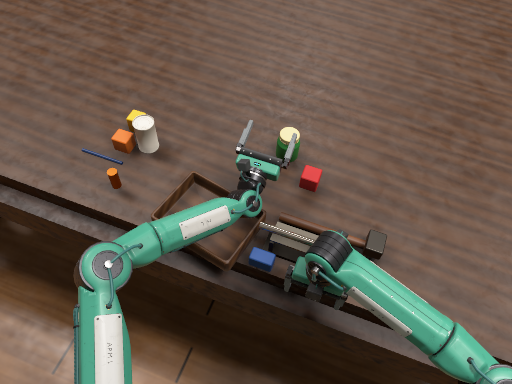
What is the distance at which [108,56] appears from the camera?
1509mm

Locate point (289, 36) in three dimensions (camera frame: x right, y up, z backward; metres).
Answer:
(0.124, 0.576, -1.617)

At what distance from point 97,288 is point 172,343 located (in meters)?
1.005

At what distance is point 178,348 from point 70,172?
860mm

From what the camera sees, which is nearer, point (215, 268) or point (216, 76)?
point (215, 268)

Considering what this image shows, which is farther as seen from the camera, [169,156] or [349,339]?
[169,156]

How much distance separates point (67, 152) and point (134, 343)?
33.43 inches

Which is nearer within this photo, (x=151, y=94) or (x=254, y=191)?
(x=254, y=191)

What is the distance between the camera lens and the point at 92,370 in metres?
0.770

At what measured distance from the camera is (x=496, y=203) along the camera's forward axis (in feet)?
4.005

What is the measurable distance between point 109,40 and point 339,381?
1.526 meters

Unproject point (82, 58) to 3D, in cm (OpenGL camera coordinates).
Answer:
(-59.5, 45.8, -149.7)

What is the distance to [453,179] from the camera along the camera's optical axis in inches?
49.73

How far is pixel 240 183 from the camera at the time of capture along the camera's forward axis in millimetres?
1095

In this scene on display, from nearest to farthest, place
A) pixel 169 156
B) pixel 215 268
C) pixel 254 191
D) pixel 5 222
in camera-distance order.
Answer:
pixel 254 191 → pixel 215 268 → pixel 169 156 → pixel 5 222

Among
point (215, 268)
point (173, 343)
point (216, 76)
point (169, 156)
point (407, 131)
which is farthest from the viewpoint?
point (173, 343)

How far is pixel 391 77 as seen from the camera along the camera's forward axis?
1509mm

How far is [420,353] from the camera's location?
3.395 feet

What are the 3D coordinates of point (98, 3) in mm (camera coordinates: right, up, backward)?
(-608, 728, -1685)

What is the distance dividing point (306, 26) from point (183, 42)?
0.469 metres

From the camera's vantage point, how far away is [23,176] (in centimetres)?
120.6

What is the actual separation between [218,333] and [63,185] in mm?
895

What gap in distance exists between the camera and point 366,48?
1595 mm
